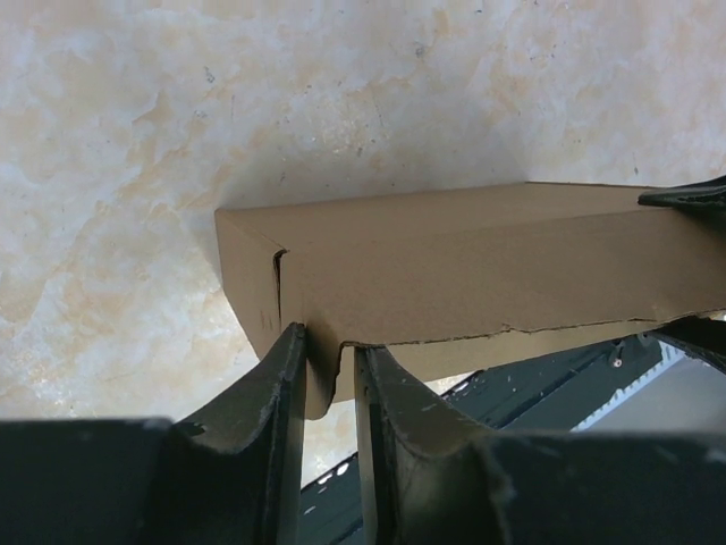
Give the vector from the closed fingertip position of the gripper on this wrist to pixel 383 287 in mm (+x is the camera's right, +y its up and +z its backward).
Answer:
(16, 15, -5)

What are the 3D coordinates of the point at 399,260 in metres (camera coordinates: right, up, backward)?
(0.012, 0.004, -0.165)

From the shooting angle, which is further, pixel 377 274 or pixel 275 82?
pixel 275 82

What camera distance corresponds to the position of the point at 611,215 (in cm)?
20.8

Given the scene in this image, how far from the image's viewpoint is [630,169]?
1.526 ft

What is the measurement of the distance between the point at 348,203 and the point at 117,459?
0.973 ft

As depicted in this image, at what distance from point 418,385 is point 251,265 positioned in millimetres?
152

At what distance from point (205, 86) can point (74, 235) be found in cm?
12.7

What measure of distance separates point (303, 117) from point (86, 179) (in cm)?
14.8

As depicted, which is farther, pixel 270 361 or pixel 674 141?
pixel 674 141

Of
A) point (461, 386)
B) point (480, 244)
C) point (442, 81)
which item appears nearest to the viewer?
point (480, 244)

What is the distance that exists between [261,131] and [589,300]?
24.4 cm

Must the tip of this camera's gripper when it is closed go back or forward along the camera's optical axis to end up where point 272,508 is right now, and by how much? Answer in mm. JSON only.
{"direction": "back", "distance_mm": 96}

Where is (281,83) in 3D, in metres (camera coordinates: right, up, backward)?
(-0.055, 0.128, -0.330)

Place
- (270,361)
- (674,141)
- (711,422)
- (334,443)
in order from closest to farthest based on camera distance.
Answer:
1. (270,361)
2. (334,443)
3. (674,141)
4. (711,422)

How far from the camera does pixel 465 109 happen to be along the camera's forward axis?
0.388 m

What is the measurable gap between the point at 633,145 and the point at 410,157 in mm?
228

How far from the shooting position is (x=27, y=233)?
0.946 ft

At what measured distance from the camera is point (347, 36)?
1.118ft

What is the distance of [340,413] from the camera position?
1.315 ft

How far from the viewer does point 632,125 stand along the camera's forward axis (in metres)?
0.456

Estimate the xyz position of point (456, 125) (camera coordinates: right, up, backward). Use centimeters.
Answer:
(7.3, 11.5, -38.8)

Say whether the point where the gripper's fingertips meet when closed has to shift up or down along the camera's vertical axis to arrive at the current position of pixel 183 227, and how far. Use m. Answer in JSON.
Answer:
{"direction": "up", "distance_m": 0.050}

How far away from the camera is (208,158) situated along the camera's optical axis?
0.321 m

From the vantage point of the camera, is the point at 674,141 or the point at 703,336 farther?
the point at 674,141

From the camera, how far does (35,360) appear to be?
0.999 ft

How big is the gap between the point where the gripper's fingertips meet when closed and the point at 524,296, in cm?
6.2
